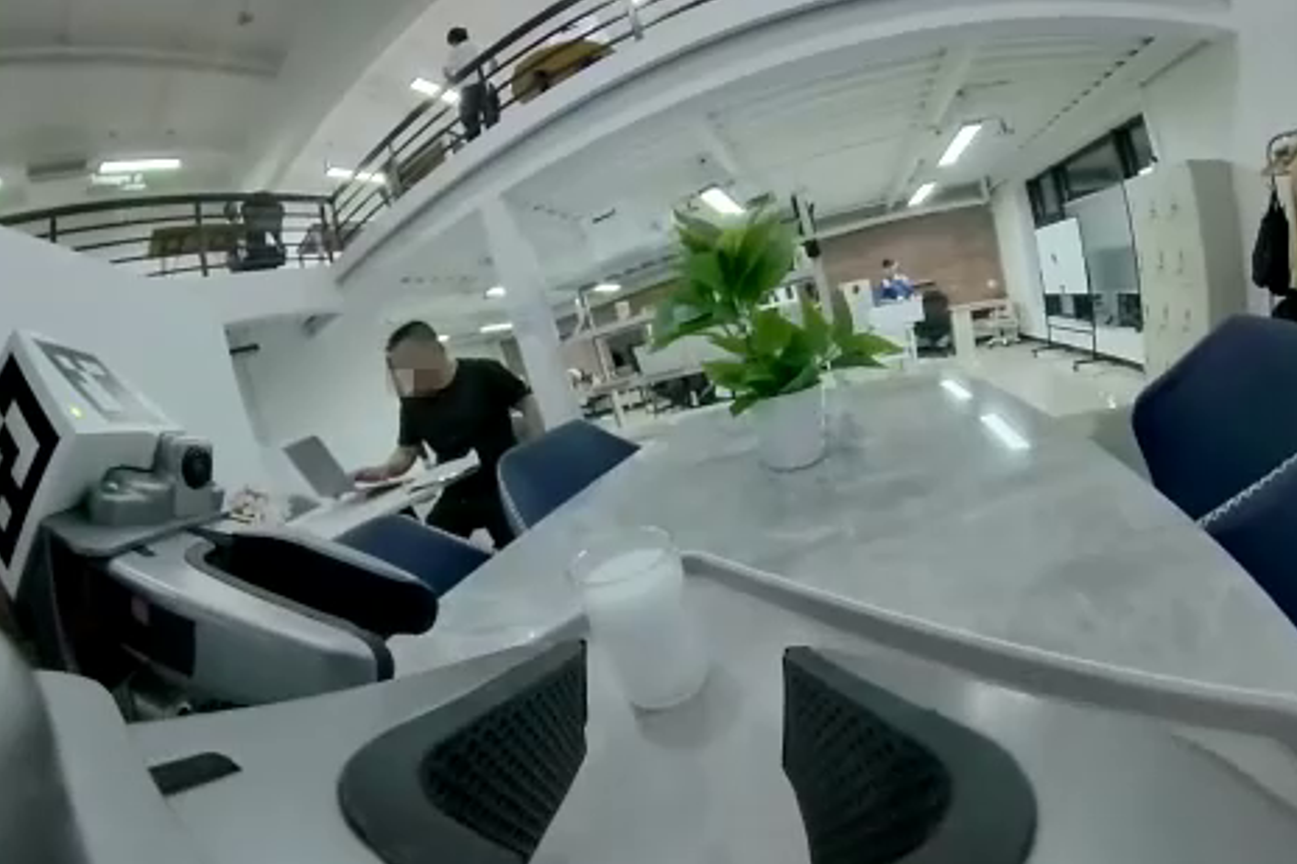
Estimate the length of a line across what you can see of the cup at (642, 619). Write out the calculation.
Actual size: about 4.9 cm
Opposite edges: (590, 633), (690, 607)
Size in the image = sqrt((690 - 590)^2 + (633 - 607)^2) = 103 px
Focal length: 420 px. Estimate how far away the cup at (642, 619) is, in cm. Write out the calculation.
Distance = focal length * actual size / size in the image = 420 * 4.9 / 103 = 20.0 cm
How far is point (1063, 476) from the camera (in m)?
0.294
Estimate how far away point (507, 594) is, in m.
0.380
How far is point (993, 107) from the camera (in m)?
2.854
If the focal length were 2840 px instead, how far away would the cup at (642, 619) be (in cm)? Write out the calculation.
Distance = focal length * actual size / size in the image = 2840 * 4.9 / 103 = 135.1 cm
